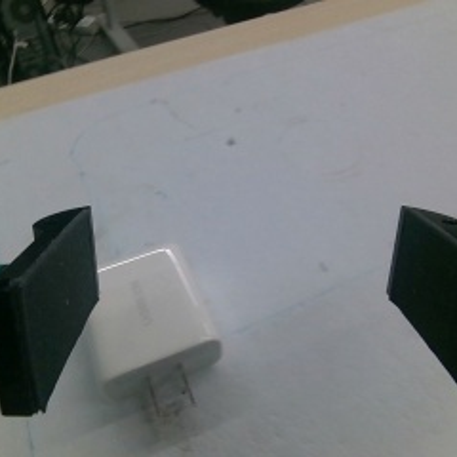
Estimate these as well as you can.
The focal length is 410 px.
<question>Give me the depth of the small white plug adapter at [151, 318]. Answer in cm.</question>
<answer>Around 16 cm</answer>
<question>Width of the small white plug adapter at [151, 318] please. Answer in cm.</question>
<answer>Around 4 cm</answer>
